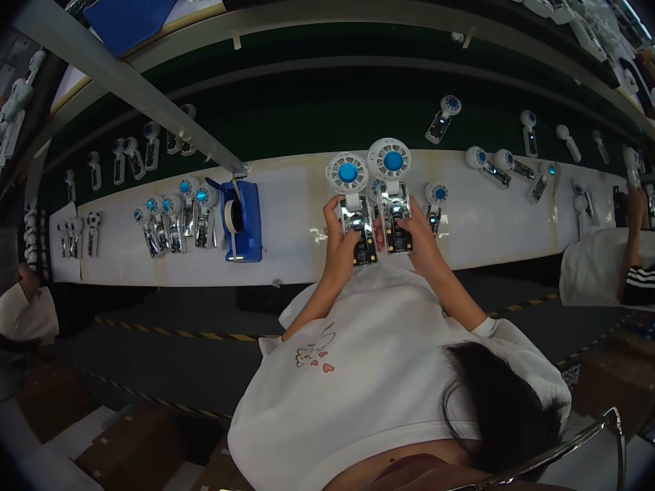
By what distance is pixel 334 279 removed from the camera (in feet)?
1.178

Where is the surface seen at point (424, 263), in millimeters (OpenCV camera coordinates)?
(140, 26, 346)

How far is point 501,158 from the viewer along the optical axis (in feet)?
1.820

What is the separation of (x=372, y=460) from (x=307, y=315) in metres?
0.259

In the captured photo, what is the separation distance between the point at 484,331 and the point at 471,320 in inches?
1.45

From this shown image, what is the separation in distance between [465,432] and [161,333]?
181.5cm

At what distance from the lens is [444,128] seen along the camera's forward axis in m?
0.592

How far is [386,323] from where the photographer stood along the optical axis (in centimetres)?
30.7

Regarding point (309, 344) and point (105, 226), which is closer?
point (309, 344)

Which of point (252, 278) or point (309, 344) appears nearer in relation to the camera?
point (309, 344)

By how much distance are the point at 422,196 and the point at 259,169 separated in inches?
17.06

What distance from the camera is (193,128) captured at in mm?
385

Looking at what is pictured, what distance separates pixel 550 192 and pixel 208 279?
1.115 metres

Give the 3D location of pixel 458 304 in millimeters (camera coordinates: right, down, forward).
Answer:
(206, 93, 351)

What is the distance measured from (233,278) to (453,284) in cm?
53.5

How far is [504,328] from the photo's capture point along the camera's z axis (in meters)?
0.319

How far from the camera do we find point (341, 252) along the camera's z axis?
1.146 ft

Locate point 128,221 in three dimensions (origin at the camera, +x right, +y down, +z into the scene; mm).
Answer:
(-628, -73, 610)

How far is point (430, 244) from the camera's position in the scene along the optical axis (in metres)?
0.333

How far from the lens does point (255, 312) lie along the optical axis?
1.369 m
